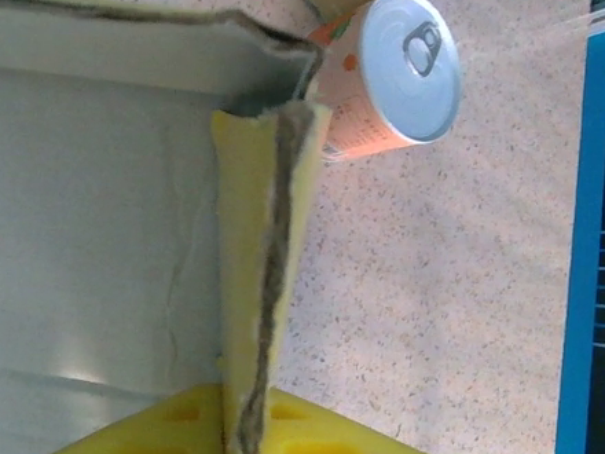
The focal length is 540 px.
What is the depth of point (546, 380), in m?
0.43
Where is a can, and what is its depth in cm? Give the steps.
Pixel: (388, 79)
Opposite edges: (370, 2), (399, 148)
Apparent span = √((399 - 370)² + (148 - 2)²) = 149 px
Real span ≈ 6.9 cm
Depth = focal length × real span / apparent span = 540 × 6.9 / 149 = 25.0 cm
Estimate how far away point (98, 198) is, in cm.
18.1
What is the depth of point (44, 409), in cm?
18.5
